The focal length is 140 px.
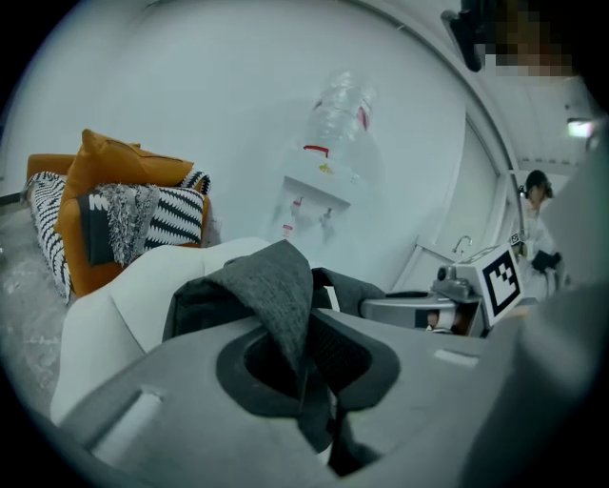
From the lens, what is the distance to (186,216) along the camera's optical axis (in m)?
0.478

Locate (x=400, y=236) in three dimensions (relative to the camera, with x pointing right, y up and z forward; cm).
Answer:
(67.4, 3.4, 90.2)

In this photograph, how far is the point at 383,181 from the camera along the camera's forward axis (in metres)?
0.781

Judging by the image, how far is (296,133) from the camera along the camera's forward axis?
26.09 inches

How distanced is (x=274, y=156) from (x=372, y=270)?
952mm

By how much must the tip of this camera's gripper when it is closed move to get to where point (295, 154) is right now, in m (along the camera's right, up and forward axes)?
(-0.036, 0.329, 0.305)

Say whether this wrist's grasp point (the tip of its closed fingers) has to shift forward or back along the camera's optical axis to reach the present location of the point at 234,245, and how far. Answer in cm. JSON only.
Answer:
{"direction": "forward", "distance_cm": 26.5}

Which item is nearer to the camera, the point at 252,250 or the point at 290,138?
the point at 252,250

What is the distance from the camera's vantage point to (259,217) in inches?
30.39

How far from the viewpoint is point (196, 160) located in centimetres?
63.9

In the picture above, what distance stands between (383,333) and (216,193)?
89.5 cm

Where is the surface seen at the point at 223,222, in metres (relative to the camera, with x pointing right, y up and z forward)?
(-0.466, 0.110, 0.757)

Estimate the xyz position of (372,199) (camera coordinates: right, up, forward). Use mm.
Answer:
(414, 256, 807)

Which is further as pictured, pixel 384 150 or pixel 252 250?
pixel 384 150

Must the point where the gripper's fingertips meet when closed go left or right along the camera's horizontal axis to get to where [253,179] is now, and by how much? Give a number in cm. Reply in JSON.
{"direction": "left", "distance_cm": 28.0}

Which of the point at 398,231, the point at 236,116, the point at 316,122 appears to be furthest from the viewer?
the point at 398,231

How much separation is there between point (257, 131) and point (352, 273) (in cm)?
103.7

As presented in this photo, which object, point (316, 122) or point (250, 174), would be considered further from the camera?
point (250, 174)

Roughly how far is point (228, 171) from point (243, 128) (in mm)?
251

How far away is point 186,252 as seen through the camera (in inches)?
12.23

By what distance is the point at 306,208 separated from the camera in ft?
1.604

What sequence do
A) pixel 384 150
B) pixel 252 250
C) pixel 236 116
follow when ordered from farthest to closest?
pixel 384 150 > pixel 236 116 > pixel 252 250

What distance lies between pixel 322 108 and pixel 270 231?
51.2cm

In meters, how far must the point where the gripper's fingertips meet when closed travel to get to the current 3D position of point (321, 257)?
0.446

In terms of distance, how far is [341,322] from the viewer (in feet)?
0.274

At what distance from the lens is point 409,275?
0.926 m

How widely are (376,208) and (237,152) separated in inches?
34.15
